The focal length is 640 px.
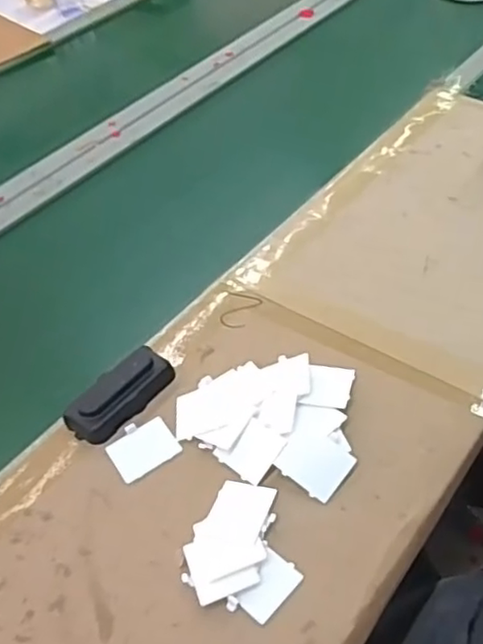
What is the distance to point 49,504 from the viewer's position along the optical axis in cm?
57.2

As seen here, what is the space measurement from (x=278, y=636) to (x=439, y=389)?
0.269 m

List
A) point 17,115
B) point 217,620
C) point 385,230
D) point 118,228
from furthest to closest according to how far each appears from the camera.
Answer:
point 17,115 > point 118,228 > point 385,230 > point 217,620

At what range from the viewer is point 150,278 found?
884 mm

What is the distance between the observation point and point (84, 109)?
1384 millimetres

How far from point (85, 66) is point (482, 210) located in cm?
92.8

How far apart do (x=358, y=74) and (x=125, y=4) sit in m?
0.547

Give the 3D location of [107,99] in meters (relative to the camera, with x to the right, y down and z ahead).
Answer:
(-0.273, -0.463, 1.409)

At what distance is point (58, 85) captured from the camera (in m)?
1.337

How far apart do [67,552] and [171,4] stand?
1.300 meters

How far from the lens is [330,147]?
0.963 meters

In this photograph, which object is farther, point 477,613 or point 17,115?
point 17,115

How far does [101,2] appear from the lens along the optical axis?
1.353m

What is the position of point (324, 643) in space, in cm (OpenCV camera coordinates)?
(6.0, 23.3, 44.8)

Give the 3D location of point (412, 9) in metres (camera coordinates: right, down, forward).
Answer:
(0.335, -0.605, 1.238)

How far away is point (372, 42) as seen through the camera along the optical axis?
1.188 meters

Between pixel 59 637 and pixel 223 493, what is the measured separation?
0.527ft

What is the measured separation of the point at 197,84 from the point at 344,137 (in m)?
0.261

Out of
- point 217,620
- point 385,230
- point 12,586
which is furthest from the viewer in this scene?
point 385,230

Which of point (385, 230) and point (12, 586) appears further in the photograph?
point (385, 230)

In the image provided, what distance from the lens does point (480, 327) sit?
638 millimetres

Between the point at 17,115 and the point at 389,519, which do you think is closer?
the point at 389,519

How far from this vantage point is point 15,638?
494 mm
